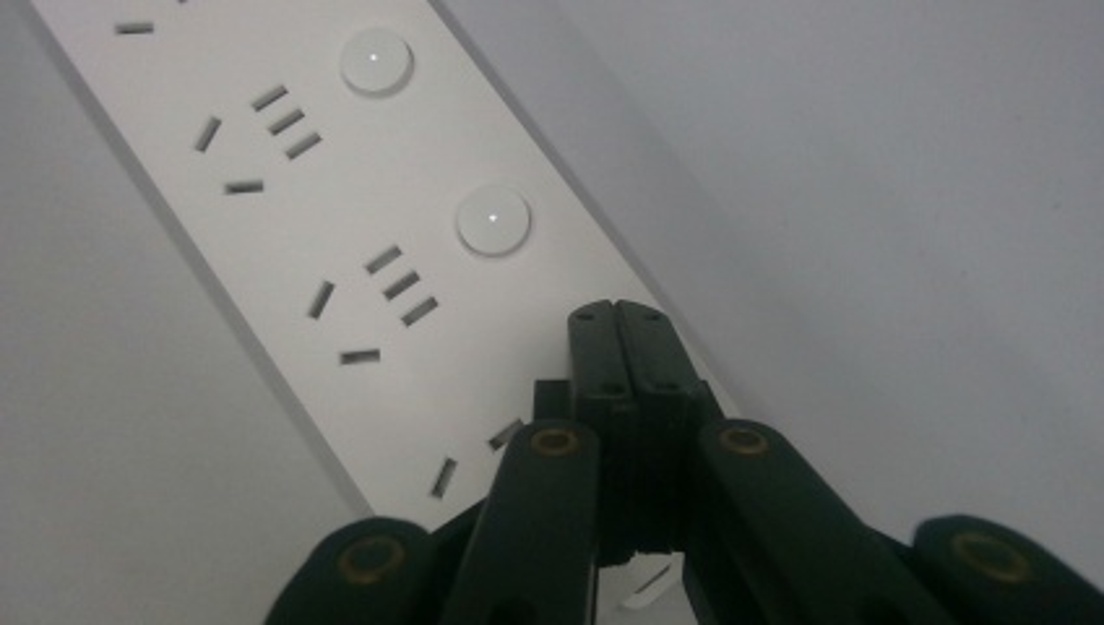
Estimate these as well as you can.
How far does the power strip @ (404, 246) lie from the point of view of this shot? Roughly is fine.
The power strip @ (404, 246) sits 11 cm from the camera.
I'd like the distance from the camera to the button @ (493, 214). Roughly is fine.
The button @ (493, 214) lies at roughly 11 cm from the camera.
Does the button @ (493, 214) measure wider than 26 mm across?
no
